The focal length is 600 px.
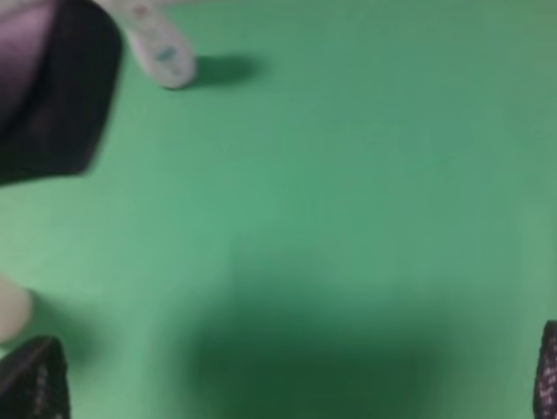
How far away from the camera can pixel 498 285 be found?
38.2cm

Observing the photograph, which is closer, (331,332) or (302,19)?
(331,332)

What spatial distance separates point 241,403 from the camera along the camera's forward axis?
0.38m

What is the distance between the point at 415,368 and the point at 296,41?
1.052 ft

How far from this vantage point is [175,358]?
1.358 ft

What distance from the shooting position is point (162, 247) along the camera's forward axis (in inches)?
18.50

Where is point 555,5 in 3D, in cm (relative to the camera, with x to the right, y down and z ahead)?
(22.6, -16.6, 50.0)

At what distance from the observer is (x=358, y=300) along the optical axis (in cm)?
40.1

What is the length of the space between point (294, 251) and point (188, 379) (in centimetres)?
11.3

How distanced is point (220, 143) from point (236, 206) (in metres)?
0.07

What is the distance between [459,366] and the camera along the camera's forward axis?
0.36 meters

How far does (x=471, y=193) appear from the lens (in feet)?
1.39

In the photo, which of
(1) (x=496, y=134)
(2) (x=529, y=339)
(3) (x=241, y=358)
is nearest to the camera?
(2) (x=529, y=339)

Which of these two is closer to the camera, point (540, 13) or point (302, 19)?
point (540, 13)

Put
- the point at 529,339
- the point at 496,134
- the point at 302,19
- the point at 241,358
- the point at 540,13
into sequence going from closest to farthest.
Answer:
1. the point at 529,339
2. the point at 241,358
3. the point at 496,134
4. the point at 540,13
5. the point at 302,19

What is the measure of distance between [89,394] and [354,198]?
0.23m

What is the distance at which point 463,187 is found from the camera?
1.402 feet

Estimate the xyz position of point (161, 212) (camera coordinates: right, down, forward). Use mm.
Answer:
(-95, 2, 490)

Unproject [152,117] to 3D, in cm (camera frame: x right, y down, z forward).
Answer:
(-11.5, -8.4, 55.3)

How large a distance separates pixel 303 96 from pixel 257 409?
10.38 inches

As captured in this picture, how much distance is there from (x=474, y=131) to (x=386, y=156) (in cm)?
6.6

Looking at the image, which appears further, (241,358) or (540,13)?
(540,13)

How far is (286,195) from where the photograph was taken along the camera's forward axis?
46.5 cm
